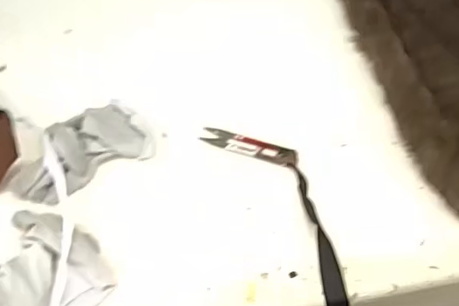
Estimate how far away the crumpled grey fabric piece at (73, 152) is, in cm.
47.2
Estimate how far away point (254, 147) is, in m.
0.473
